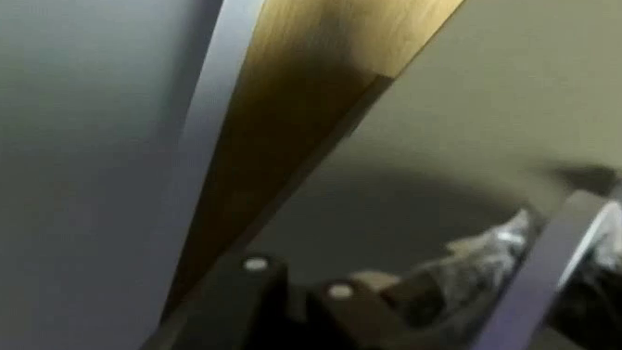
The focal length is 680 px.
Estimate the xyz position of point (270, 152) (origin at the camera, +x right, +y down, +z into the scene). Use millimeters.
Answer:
(-23, -13, 395)

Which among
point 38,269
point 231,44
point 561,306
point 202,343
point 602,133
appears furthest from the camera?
point 38,269

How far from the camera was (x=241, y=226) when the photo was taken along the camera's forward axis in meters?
0.395

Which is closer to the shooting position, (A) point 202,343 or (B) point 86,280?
(A) point 202,343

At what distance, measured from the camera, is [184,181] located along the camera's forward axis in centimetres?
37.5

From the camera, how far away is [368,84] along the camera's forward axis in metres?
0.442

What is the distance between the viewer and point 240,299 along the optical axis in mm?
118

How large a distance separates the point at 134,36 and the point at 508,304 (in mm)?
347

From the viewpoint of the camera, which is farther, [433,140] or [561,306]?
[433,140]

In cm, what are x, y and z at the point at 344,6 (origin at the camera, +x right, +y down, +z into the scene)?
(2.0, -10.0, 40.5)

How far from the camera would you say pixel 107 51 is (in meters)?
0.424

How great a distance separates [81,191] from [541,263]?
1.122 feet

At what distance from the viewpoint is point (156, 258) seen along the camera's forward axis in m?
0.385

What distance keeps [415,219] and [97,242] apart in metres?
0.276

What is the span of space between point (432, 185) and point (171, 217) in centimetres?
21.6

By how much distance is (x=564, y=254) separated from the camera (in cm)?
13.3

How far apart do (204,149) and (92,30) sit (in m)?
0.123

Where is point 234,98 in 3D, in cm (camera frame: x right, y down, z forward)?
(-3.9, -4.0, 36.7)

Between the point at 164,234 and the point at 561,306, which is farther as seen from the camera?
the point at 164,234

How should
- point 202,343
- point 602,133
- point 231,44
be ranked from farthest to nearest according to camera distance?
point 231,44
point 602,133
point 202,343

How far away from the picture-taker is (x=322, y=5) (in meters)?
0.392

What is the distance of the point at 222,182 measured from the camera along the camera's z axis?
0.377 meters

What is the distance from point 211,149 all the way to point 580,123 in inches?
8.52
